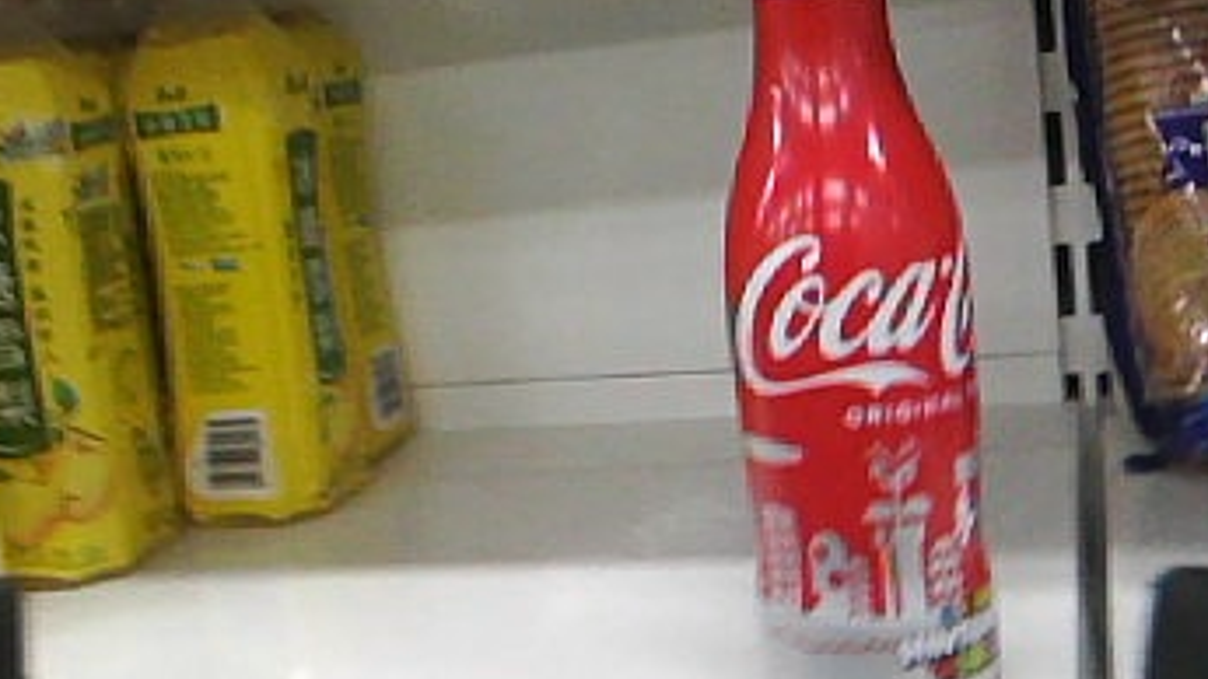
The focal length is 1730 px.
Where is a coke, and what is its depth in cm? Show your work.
Location: (845, 232)
Endpoints: (730, 337), (970, 317)
Span in the image = √((970 - 730)² + (337 - 317)²) = 241 px
Real span ≈ 5.0 cm
Depth = focal length · real span / span in the image = 1730 · 5.0 / 241 = 35.9 cm
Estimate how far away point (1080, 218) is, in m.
0.638
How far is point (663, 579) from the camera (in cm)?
50.8
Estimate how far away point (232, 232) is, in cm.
59.7
